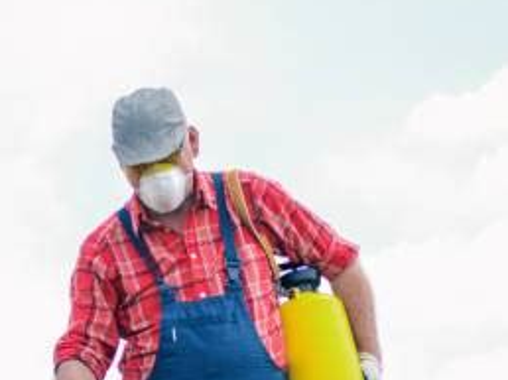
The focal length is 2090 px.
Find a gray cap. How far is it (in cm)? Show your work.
Location: (146, 125)
Endpoints: (119, 160), (174, 93)
Apparent size = √((174 − 119)² + (160 − 93)²) = 87 px
True size ≈ 17.7 cm
Depth = focal length × true size ÷ apparent size = 2090 × 17.7 ÷ 87 = 425.2 cm
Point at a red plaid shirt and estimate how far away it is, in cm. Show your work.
Location: (188, 270)
Endpoints: (58, 341), (325, 223)
Apparent size = √((325 − 58)² + (341 − 223)²) = 292 px
True size ≈ 60.9 cm
Depth = focal length × true size ÷ apparent size = 2090 × 60.9 ÷ 292 = 435.9 cm
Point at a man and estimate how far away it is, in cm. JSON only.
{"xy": [201, 353], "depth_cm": 416.4}
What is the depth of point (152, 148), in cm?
424.2
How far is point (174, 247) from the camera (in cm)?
428.3
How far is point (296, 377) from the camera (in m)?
4.217
